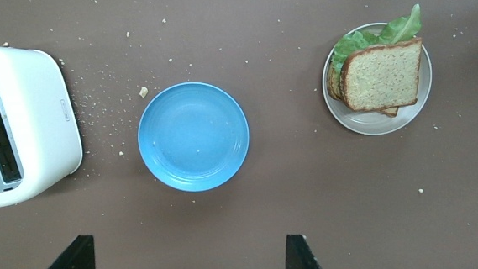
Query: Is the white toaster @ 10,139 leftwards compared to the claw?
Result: yes
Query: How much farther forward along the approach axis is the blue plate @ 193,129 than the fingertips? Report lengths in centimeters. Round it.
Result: ~43 cm
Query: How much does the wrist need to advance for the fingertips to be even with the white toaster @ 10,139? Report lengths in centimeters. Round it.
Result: ~27 cm
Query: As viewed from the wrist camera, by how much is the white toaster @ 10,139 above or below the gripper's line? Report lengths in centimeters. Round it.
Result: up 1 cm
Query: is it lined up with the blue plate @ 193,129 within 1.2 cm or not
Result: no
